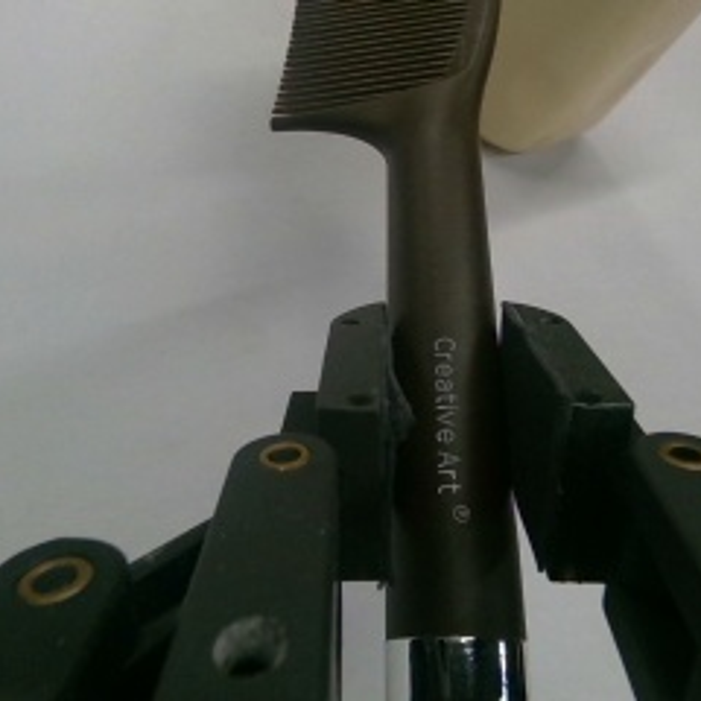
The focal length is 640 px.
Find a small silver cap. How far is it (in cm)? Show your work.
Pixel: (442, 667)
Endpoints: (387, 668), (524, 668)
Size in the image = 524 - 387 = 137 px
Real size ~ 1.7 cm
Depth = focal length * real size / size in the image = 640 * 1.7 / 137 = 7.9 cm
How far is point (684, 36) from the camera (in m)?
0.420
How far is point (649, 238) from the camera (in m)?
0.278
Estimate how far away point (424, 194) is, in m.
0.107
